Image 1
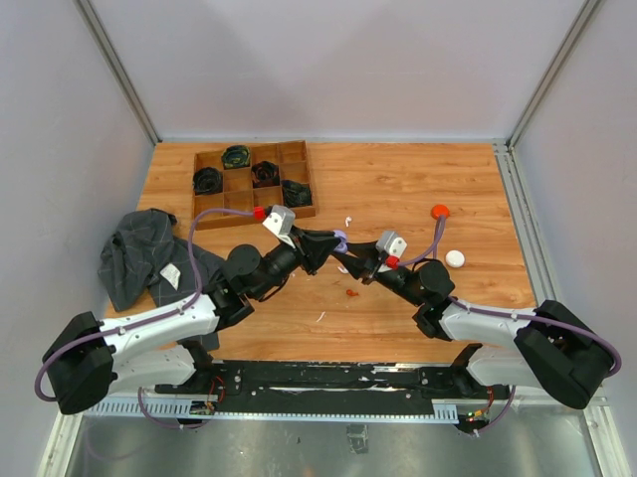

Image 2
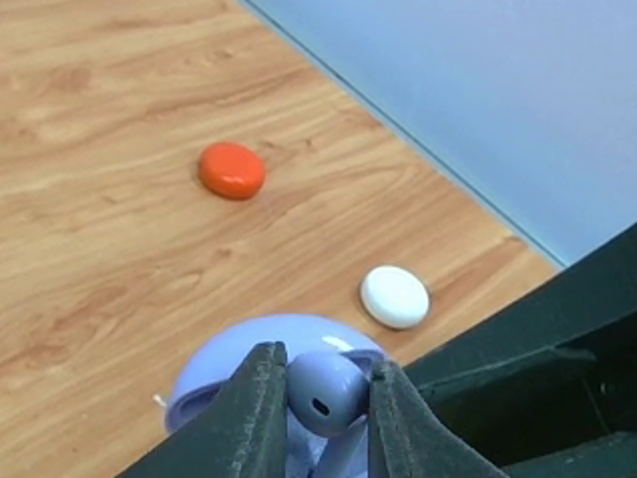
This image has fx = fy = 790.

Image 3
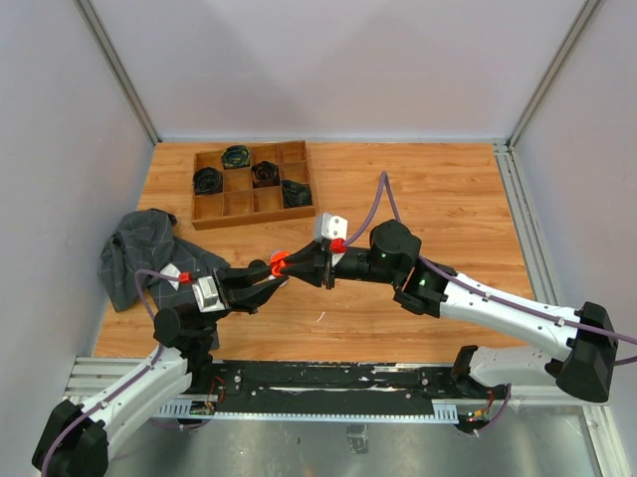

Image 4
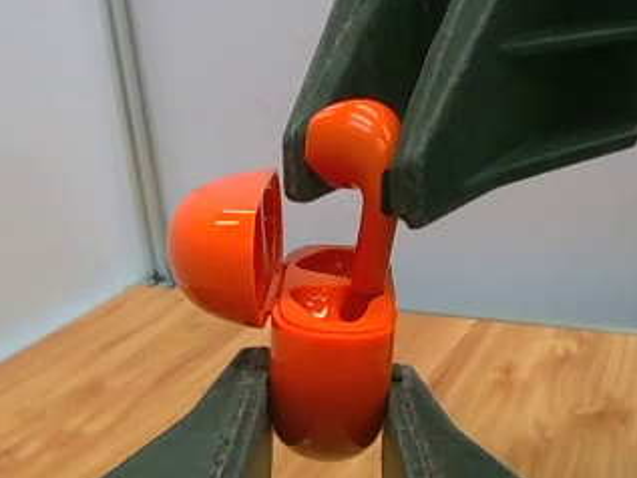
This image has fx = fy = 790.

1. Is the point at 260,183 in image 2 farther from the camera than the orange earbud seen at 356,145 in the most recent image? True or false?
True
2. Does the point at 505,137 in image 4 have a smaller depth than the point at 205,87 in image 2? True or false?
True
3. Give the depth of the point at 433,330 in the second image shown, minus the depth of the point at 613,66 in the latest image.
39.7 cm
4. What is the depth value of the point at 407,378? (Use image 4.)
Roughly 12.6 cm
